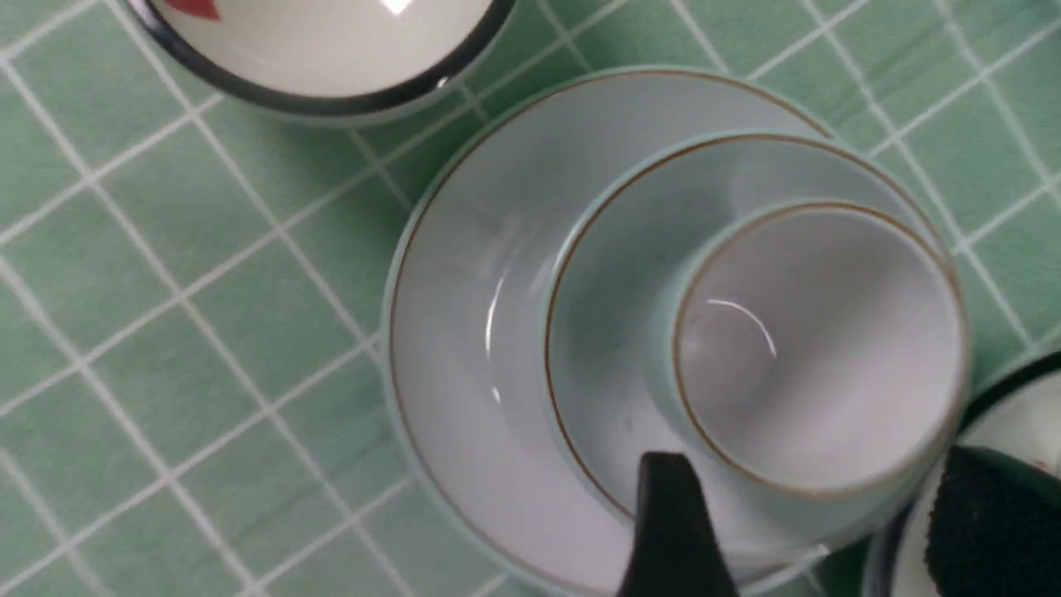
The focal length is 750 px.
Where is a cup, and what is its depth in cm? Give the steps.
Position in the image: (793, 276)
Opposite edges: (685, 438), (942, 263)
Apparent span = sqrt((942 - 685)^2 + (438 - 263)^2) = 311 px
Physical span ≈ 7.3 cm
Depth = focal length * physical span / apparent span = 750 * 7.3 / 311 = 17.6 cm
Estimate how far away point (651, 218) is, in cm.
22.6
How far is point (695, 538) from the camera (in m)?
0.092
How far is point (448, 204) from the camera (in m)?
0.239
